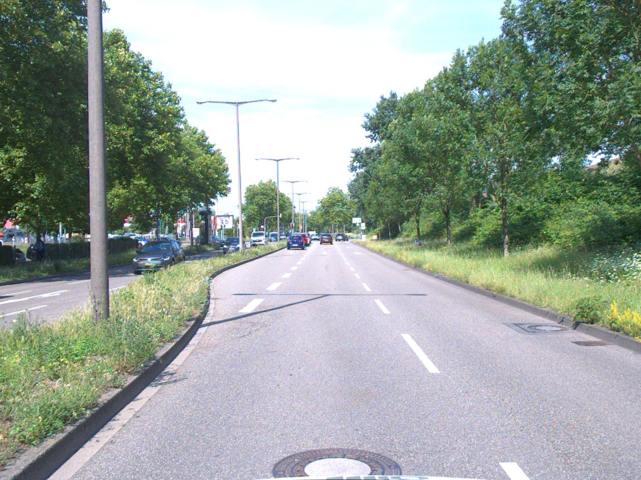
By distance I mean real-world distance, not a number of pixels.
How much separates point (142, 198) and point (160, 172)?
1947cm

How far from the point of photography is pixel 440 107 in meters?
31.3

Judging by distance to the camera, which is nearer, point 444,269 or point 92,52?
point 92,52

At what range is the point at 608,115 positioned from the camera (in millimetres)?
14169

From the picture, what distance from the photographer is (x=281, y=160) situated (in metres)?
77.0

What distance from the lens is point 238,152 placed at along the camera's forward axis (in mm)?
42968

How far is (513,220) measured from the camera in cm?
3824

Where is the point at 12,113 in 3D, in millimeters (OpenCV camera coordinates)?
(-12033, -4739, 25681)

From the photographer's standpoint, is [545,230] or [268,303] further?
[545,230]

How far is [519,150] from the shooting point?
1752cm

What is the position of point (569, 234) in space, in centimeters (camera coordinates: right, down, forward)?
(1060, -22, 2724)

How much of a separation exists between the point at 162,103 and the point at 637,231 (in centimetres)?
2836

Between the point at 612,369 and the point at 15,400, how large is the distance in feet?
21.0

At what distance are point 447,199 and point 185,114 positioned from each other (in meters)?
19.2

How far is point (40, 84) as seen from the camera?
2625cm

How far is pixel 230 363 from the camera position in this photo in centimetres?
787

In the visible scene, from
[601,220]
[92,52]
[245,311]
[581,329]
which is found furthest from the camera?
[601,220]

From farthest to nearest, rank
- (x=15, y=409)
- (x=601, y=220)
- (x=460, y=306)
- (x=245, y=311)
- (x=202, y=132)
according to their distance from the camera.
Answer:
1. (x=202, y=132)
2. (x=601, y=220)
3. (x=460, y=306)
4. (x=245, y=311)
5. (x=15, y=409)

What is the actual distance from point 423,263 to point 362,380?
24463 millimetres

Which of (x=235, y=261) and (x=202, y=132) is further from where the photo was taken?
(x=202, y=132)

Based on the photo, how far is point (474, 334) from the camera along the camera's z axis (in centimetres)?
1036

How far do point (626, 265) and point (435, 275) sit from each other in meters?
10.0

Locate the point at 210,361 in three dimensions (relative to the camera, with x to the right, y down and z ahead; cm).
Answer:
(-135, 143, 806)
